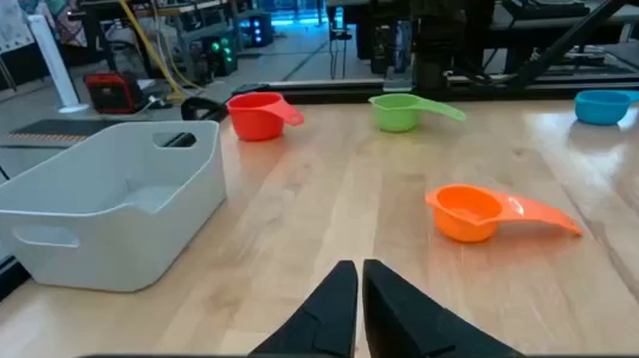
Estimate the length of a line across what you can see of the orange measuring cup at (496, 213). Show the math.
Real size ≈ 11.4 cm
Edge pixels: (433, 213), (563, 213)
Size in pixels = 563 - 433 = 130 px
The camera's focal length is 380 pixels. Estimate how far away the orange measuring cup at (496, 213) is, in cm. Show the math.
Distance = focal length · real size / size in pixels = 380 · 11.4 / 130 = 33.3 cm
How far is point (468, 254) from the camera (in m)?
0.320
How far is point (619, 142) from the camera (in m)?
0.477
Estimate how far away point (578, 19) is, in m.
0.904
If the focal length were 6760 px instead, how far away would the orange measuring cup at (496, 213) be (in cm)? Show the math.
Distance = focal length · real size / size in pixels = 6760 · 11.4 / 130 = 592.8 cm
